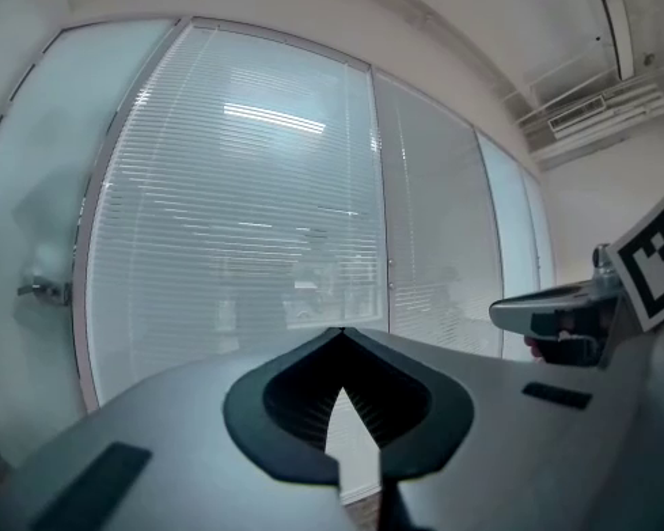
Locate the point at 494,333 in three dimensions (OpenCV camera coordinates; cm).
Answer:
(103.2, 47.1, 109.4)

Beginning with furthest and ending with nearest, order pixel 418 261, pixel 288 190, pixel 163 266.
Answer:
pixel 418 261, pixel 288 190, pixel 163 266

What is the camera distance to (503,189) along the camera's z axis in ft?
4.268

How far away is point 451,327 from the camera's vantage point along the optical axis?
0.918 m

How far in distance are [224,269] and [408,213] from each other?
29.61 inches

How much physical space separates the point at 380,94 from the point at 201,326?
51.85 inches

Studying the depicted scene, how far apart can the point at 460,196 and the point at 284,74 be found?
1.141m

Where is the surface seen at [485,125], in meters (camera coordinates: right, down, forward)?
(1.445, -1.267, 1.347)

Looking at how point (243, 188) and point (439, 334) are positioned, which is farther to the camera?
point (439, 334)

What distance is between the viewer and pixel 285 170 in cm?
65.5

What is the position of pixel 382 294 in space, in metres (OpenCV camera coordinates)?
(0.191, 0.111, 0.773)

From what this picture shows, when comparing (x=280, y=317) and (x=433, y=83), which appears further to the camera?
(x=433, y=83)

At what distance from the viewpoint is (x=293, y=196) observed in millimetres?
664

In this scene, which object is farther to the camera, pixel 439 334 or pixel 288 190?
pixel 439 334

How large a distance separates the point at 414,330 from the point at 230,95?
1206 mm

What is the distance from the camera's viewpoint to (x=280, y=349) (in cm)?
62.1

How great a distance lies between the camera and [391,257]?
80.0cm

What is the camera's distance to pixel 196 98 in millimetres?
527

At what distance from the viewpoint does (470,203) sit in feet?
3.494

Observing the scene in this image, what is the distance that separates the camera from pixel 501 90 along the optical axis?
1.653 m

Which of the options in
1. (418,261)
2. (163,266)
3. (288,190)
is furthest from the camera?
(418,261)

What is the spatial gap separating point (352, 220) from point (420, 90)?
1.156 meters

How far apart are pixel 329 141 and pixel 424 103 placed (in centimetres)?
86.0
